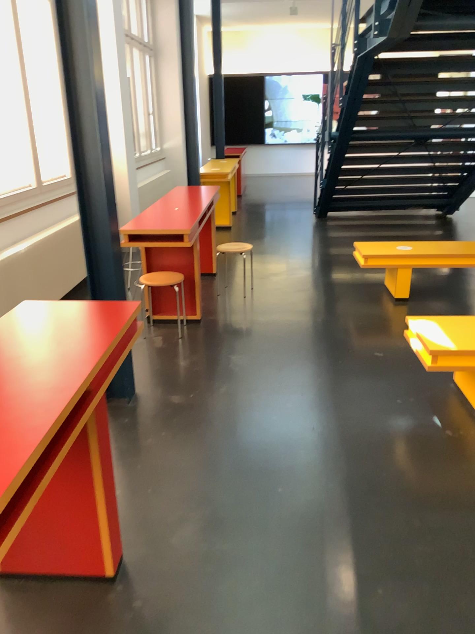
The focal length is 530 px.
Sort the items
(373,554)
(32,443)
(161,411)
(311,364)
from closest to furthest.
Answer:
(32,443) → (373,554) → (161,411) → (311,364)

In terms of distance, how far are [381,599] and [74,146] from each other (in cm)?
246

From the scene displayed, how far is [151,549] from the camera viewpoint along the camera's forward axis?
2.08m

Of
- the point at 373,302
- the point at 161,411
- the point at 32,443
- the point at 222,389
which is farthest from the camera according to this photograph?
the point at 373,302

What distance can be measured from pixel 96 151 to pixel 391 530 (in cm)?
227

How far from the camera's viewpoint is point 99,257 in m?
2.88

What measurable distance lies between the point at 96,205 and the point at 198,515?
5.37ft

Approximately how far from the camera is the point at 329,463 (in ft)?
8.46

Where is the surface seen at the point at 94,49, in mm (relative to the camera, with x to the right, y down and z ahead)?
(-701, -1280, 2586)

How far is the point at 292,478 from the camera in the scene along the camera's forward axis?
248cm

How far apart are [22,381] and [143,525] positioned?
3.29ft

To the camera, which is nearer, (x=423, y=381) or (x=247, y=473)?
(x=247, y=473)

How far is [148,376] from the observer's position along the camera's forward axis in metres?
3.49

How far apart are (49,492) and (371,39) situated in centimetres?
375

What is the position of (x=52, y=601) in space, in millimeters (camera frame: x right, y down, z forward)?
(-655, 1035, 1867)

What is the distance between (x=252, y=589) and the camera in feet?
6.19

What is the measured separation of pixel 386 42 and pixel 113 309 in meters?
3.11

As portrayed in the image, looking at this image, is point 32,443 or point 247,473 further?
point 247,473

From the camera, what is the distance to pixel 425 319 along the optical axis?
122 inches

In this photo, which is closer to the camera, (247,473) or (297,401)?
(247,473)

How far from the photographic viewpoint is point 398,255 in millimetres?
4730

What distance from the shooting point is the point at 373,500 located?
91.6 inches

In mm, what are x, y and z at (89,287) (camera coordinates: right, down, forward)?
(-832, -128, 2969)
